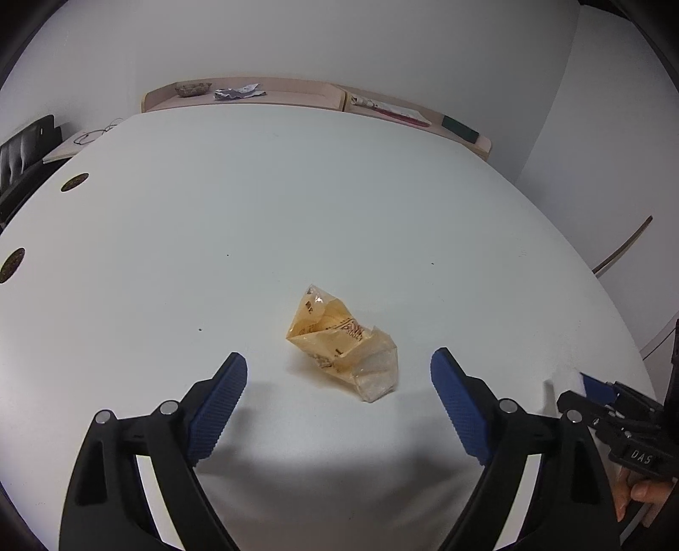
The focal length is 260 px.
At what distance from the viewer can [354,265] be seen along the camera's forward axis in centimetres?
20.9

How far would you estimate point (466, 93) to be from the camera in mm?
1123

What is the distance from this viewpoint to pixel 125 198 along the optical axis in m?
0.211

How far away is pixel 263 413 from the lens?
4.62 inches

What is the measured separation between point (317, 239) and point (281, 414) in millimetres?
147

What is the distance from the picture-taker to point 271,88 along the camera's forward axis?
961 mm

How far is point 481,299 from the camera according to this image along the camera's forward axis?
21.7 centimetres

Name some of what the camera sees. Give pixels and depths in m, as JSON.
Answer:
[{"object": "uncollected yellow wrapper", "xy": [343, 343], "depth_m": 0.123}]

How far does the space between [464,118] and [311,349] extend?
1.736 m

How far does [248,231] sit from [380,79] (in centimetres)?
133.1

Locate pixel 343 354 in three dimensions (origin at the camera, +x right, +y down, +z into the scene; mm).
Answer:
(2, 36, 123)

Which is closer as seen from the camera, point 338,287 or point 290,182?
point 338,287

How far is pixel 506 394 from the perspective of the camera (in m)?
0.150

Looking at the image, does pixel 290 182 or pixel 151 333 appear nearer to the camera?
pixel 151 333

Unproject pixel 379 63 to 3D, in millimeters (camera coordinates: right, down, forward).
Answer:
(204, -1098, 972)

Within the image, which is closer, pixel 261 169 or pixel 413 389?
pixel 413 389

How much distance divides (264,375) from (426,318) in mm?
121

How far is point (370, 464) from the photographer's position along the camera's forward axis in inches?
4.28
